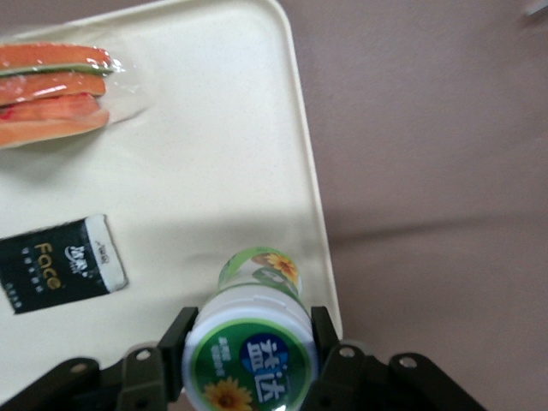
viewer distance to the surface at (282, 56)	8in.
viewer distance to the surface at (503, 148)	9in.
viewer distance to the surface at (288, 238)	9in.
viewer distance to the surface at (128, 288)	10in.
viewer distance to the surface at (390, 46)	8in.
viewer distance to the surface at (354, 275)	9in.
